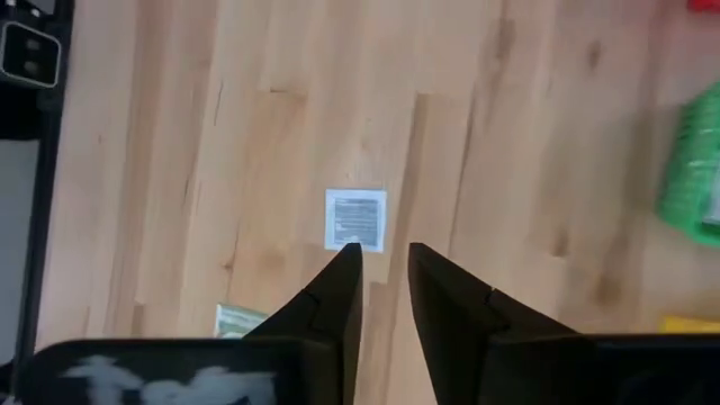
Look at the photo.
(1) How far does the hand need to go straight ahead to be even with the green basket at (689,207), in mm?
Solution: 114mm
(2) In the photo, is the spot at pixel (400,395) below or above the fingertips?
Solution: Below
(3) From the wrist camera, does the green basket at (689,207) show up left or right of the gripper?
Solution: Right
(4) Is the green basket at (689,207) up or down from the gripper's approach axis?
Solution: Down
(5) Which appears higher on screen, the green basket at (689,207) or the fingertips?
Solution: The green basket at (689,207)
